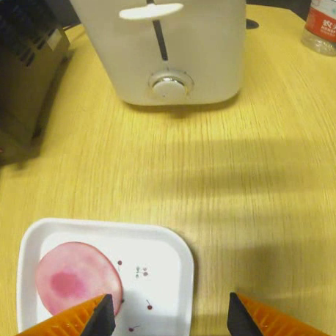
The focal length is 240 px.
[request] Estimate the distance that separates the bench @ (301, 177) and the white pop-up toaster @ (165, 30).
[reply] 174 millimetres.
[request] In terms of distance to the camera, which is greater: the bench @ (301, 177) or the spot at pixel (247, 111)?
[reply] The spot at pixel (247, 111).
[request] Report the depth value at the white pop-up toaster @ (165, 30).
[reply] 153 millimetres.
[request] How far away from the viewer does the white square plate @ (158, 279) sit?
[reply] 155 millimetres.
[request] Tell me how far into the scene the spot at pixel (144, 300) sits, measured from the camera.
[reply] 148 millimetres.
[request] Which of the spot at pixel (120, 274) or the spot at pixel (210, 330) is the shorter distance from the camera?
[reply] The spot at pixel (210, 330).
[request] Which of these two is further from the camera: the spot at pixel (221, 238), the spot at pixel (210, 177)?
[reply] The spot at pixel (210, 177).
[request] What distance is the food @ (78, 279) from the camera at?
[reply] 155 millimetres.
